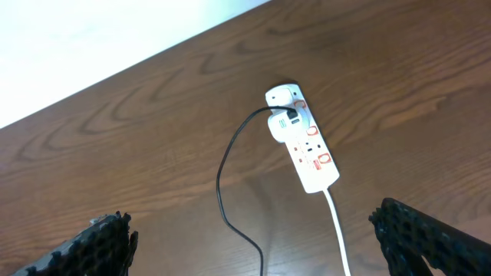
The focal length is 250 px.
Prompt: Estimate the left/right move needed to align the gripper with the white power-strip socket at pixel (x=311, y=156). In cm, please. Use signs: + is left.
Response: -11.9

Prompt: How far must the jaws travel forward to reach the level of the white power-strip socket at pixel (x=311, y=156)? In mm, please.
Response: 321

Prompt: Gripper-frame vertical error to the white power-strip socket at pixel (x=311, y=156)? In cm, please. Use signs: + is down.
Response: 14.5

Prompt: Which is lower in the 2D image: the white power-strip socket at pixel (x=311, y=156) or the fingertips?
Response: the fingertips

